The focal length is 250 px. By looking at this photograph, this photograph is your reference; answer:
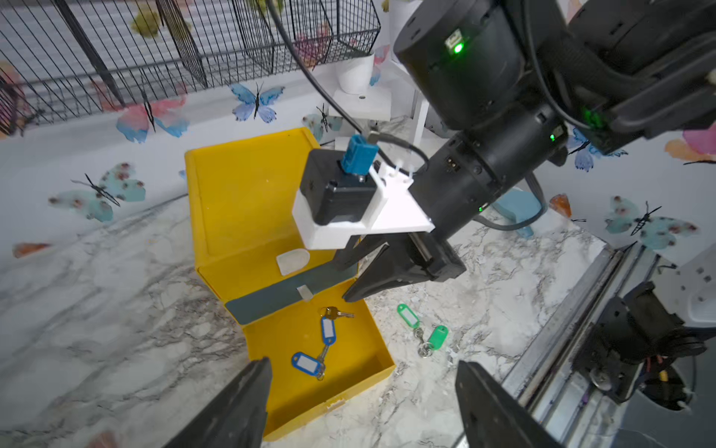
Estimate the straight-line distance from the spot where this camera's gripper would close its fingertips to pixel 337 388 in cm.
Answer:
33.4

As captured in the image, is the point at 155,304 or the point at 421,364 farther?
the point at 155,304

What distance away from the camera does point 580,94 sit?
13.0cm

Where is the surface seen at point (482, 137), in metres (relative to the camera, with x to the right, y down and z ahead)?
(0.076, -0.053, 0.157)

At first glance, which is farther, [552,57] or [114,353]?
[114,353]

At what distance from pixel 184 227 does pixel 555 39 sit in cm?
64.6

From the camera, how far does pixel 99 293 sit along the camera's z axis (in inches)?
17.56

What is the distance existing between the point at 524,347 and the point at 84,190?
0.877 meters

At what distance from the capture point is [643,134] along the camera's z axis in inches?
4.78

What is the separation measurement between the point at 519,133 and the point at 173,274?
0.575 m

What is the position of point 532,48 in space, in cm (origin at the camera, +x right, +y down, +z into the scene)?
(8.3, -8.1, 12.1)

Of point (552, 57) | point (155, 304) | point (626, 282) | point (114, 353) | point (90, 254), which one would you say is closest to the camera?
point (552, 57)

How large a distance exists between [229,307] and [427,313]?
32.6cm

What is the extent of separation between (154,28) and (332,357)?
597 mm

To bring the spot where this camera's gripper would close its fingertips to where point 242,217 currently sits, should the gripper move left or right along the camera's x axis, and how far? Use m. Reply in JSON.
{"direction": "left", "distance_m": 0.134}

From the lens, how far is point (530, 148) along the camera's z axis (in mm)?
150

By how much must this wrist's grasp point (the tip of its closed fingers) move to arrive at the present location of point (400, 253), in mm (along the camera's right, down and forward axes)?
(27, -34, 79)

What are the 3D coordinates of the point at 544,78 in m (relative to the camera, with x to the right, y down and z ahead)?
(0.099, -0.076, 0.135)

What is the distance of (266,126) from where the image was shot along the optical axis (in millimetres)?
672

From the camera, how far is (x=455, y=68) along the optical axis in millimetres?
119

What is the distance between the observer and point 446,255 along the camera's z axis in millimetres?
173

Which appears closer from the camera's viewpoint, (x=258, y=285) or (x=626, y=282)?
(x=258, y=285)

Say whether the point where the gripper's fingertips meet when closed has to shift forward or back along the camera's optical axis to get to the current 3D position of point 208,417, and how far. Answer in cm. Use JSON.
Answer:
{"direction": "back", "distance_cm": 2.8}

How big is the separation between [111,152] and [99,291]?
0.824 feet

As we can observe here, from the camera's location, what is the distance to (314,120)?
0.763 metres

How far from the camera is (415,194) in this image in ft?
0.580

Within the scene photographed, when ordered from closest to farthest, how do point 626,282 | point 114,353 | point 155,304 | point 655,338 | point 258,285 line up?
point 258,285, point 655,338, point 114,353, point 155,304, point 626,282
